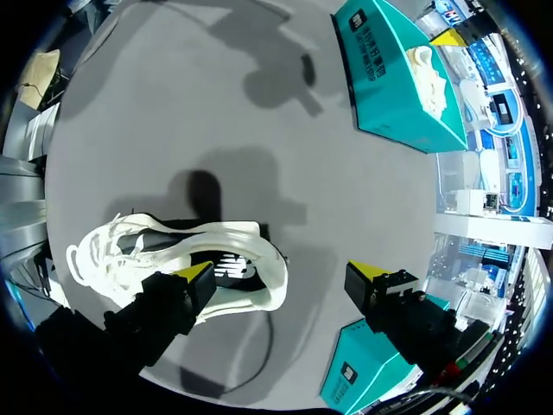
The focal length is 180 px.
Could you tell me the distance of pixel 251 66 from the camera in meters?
0.234

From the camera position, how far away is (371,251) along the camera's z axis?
12.55 inches

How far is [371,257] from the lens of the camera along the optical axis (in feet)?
1.049

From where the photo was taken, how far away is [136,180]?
0.625 ft

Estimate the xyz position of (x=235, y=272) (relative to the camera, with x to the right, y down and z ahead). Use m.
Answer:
(-0.052, 0.085, 0.198)

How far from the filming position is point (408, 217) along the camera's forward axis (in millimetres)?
357

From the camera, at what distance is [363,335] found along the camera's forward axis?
0.274 metres

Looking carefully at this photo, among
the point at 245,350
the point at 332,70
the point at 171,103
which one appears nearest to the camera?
the point at 171,103

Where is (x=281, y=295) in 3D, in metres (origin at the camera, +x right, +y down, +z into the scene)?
(0.001, 0.076, 0.132)

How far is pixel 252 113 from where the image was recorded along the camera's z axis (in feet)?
0.786

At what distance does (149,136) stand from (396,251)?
51.3 centimetres

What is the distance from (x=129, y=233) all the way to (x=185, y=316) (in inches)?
5.91

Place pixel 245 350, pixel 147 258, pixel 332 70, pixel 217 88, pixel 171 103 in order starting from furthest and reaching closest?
1. pixel 332 70
2. pixel 245 350
3. pixel 217 88
4. pixel 171 103
5. pixel 147 258

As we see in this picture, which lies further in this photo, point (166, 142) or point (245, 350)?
point (245, 350)

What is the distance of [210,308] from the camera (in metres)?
0.147

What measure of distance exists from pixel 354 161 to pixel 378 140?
0.086 m

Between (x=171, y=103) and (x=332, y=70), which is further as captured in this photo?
(x=332, y=70)

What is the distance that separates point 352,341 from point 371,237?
22.2cm

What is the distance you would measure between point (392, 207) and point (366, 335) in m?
0.278

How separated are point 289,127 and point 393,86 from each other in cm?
18.4

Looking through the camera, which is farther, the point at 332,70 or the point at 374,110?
the point at 332,70

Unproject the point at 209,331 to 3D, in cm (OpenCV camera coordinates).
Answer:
(-11.5, 21.5, 22.5)

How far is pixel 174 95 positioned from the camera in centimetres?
20.0
